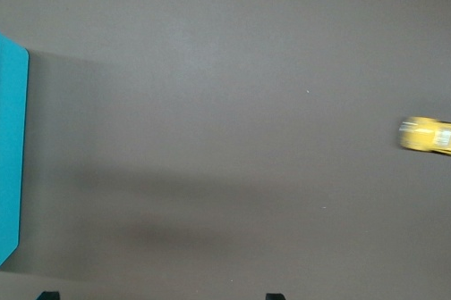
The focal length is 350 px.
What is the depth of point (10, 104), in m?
0.443
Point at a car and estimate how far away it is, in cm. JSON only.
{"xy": [436, 137], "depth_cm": 49.1}
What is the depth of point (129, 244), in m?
0.535
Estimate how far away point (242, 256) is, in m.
0.539
